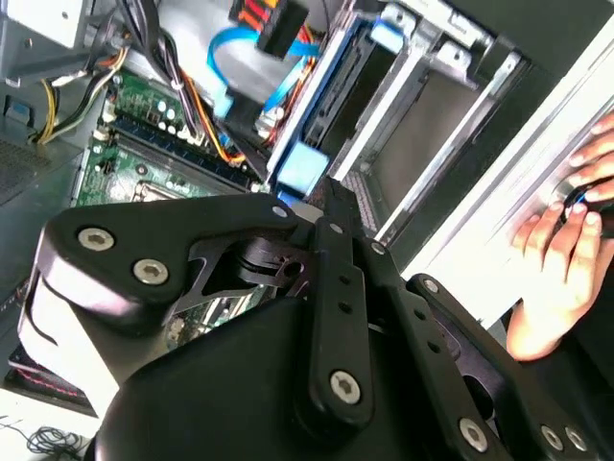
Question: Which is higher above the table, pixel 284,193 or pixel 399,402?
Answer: pixel 399,402

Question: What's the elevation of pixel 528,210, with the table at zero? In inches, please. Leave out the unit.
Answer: 0

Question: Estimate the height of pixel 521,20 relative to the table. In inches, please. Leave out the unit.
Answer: 7

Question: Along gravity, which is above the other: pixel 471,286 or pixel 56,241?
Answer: pixel 56,241

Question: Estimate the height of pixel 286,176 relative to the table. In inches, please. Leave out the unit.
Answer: 6

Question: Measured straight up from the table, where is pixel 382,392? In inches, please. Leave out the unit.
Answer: 13

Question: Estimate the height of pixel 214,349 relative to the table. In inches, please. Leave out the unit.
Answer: 13

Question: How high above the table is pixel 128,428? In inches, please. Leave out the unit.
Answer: 13

